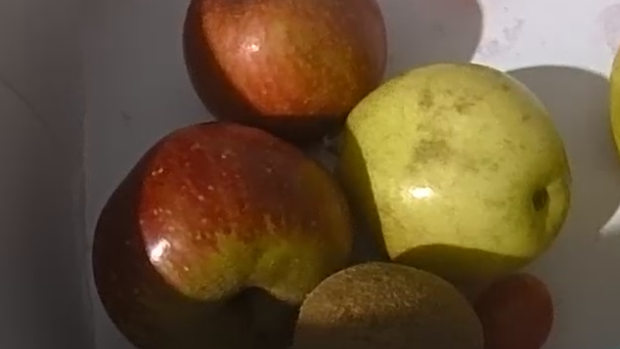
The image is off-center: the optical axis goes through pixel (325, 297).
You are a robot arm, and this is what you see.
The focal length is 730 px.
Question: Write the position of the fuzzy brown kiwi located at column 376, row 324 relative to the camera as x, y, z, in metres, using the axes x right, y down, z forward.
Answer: (0.013, 0.011, 0.165)

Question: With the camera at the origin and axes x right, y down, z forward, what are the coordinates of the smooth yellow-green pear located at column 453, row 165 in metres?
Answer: (0.034, -0.027, 0.181)

